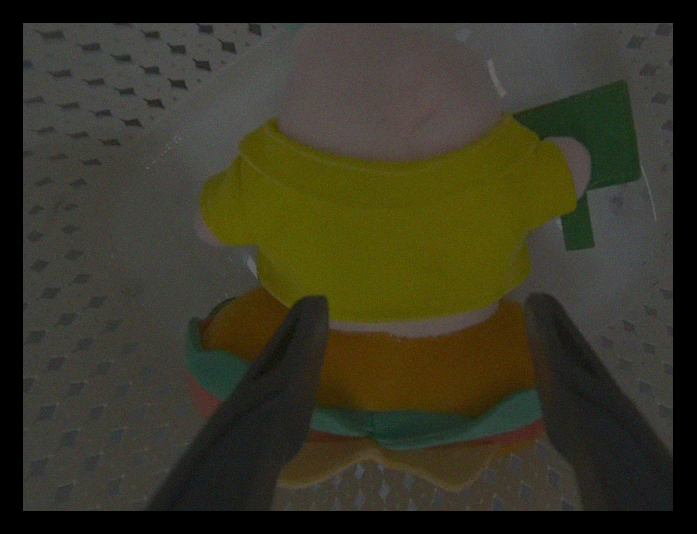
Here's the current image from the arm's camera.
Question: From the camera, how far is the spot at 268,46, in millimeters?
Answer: 222 millimeters

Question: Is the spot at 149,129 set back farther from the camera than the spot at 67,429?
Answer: Yes

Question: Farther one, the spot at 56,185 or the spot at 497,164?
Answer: The spot at 56,185

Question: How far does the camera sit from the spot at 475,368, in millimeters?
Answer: 159 millimeters

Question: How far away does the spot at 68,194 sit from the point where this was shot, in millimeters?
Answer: 230 millimeters

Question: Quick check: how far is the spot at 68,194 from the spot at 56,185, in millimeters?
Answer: 9 millimeters

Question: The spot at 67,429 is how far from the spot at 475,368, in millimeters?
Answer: 155 millimeters

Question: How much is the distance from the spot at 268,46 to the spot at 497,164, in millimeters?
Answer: 122 millimeters

